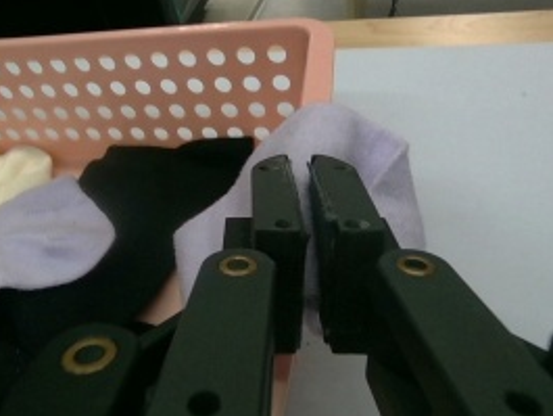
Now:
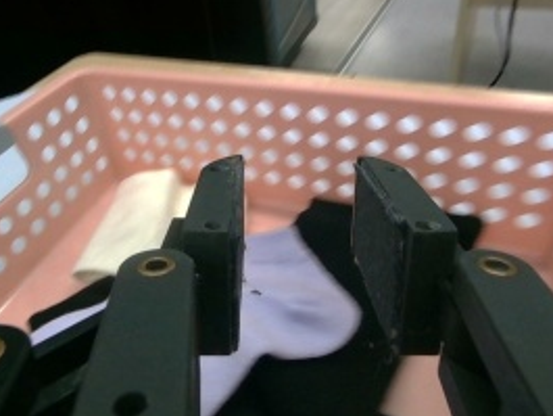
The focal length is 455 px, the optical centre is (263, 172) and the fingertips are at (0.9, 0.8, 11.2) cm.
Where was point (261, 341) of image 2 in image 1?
[2, 276]
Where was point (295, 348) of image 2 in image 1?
[39, 278]
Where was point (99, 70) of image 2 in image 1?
out of view
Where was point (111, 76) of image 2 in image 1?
out of view
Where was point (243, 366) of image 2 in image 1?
out of view
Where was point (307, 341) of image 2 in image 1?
[55, 271]
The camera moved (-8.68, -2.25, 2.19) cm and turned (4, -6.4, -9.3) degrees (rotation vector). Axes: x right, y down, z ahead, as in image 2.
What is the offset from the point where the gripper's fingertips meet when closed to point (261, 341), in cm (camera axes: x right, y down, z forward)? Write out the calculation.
Match in image 1: (2, 276)
Lens distortion: small
Corrected for the turn = (2, 276) rotated by (-4, 6.4, 9.3) degrees = (47, 265)
Parallax in x = 47 - 261 = -214 px
Pixels from centre = 47 - 263 = -216 px
Depth = (focal length · move right - pixels from centre · move ahead) / parallax = (455 · (-8.68) - (-216) · 2.19) / (-214) = (-3949.4 - (-473.04)) / (-214) = -3476.36 / (-214) = 16.2 cm
Right of the camera = (x - centre x) · depth / focal length = (261 - 263) · 16.2 / 455 = -0.1 cm
Down from the camera = (y - centre y) · depth / focal length = (341 - 172) · 16.2 / 455 = 6.0 cm
Offset = (right, down, depth) - fingertips = (-0.1, 6.0, 16.2) - (0.9, 0.8, 11.2) = (-1.0, 5.2, 5.0) cm
Between the fingers? no
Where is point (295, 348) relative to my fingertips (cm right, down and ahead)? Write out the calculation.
Match in image 1: (39, 278)
Lens distortion: small
Corrected for the turn = (39, 278) rotated by (-4, 6.4, 9.3) degrees = (80, 273)
Parallax in x = 80 - 295 = -215 px
Pixels from centre = 80 - 263 = -183 px
Depth = (focal length · move right - pixels from centre · move ahead) / parallax = (455 · (-8.68) - (-183) · 2.19) / (-215) = (-3949.4 - (-400.77)) / (-215) = -3548.63 / (-215) = 16.5 cm
Right of the camera = (x - centre x) · depth / focal length = (295 - 263) · 16.5 / 455 = 1.2 cm
Down from the camera = (y - centre y) · depth / focal length = (348 - 172) · 16.5 / 455 = 6.4 cm
Offset = (right, down, depth) - fingertips = (1.2, 6.4, 16.5) - (0.9, 0.8, 11.2) = (0.3, 5.6, 5.3) cm
Between the fingers? no
